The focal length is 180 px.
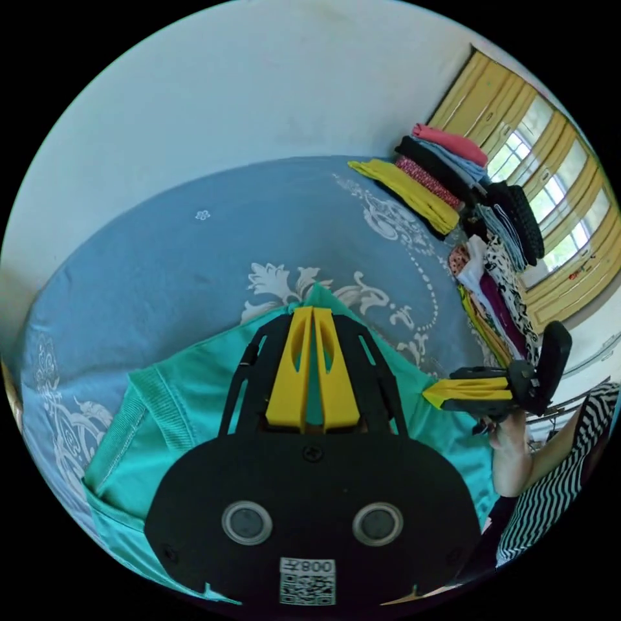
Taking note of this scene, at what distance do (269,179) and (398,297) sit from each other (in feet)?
1.23

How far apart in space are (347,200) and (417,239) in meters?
0.22

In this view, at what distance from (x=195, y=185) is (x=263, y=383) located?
16.22 inches

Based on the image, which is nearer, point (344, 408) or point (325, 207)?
point (344, 408)

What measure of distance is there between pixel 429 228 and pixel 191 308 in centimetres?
66.7

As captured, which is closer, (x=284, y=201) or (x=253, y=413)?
(x=253, y=413)

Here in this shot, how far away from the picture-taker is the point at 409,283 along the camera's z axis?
1.083 feet

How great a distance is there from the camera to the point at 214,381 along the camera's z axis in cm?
14.9

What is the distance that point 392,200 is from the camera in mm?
493

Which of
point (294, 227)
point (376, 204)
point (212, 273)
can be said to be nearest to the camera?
point (212, 273)

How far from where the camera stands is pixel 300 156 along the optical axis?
45.3 cm

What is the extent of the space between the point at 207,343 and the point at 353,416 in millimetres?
156

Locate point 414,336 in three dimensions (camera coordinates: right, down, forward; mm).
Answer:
(168, 33, 276)

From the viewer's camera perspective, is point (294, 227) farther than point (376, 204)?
No

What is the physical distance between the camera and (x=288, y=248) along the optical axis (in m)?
0.26

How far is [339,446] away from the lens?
0.159ft

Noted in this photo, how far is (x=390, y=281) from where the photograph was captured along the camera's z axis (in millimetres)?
313

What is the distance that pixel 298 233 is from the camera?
0.29 m

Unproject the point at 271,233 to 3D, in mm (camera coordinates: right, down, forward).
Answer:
(-68, -131, 266)

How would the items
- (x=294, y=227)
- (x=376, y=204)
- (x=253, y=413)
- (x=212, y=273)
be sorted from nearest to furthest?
(x=253, y=413), (x=212, y=273), (x=294, y=227), (x=376, y=204)

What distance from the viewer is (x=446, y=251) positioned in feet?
1.51

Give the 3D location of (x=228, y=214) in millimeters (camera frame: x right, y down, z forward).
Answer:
(-144, -169, 256)

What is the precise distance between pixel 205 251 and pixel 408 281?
359 mm
